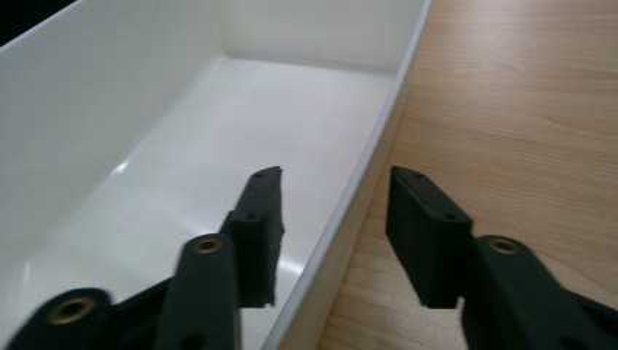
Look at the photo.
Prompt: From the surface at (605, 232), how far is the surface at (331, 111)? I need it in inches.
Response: 6.7 inches

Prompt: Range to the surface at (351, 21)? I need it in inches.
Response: 9.4 inches

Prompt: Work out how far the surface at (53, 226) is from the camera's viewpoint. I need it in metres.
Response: 0.199 metres

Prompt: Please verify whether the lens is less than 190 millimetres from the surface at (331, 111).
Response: no

